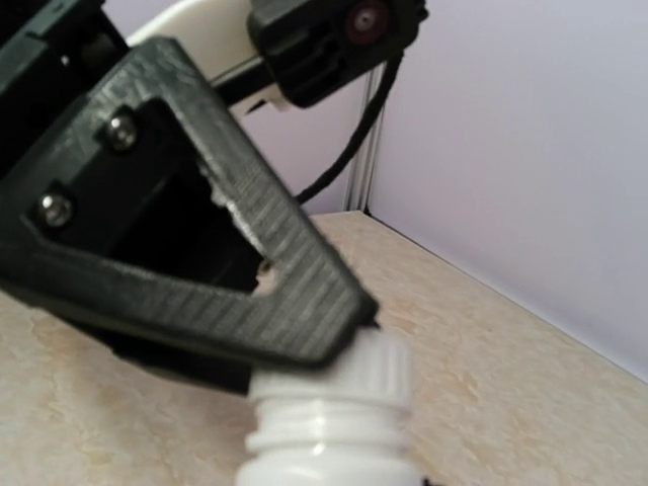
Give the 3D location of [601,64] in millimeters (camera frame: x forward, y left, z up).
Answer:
(584, -357, 226)

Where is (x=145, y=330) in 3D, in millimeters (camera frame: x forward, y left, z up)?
(84, 29, -15)

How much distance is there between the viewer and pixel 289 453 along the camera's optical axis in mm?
76

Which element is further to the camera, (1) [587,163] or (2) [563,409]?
(1) [587,163]

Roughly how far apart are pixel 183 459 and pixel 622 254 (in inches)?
21.96

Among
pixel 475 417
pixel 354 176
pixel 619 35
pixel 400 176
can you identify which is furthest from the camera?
pixel 354 176

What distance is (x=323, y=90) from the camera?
0.505 ft

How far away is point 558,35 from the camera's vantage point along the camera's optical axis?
62.6 cm

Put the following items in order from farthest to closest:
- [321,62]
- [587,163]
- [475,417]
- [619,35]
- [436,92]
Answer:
[436,92], [587,163], [619,35], [475,417], [321,62]

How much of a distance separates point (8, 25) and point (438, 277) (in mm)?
668

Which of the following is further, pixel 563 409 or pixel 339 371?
pixel 563 409

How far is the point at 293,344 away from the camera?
0.078 m

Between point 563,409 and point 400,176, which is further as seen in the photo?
point 400,176

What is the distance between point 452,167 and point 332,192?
253mm

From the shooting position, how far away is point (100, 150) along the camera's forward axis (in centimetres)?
9.7

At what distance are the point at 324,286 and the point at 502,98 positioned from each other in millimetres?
724

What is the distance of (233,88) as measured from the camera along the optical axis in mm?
148

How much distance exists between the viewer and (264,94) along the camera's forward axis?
0.158 meters

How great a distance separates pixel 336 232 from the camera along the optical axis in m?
0.844

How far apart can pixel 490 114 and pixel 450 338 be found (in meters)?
0.352

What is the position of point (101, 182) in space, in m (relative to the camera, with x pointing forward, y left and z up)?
(0.099, 0.044, 0.012)

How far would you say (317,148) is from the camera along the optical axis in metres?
0.917

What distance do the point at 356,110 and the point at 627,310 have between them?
569mm
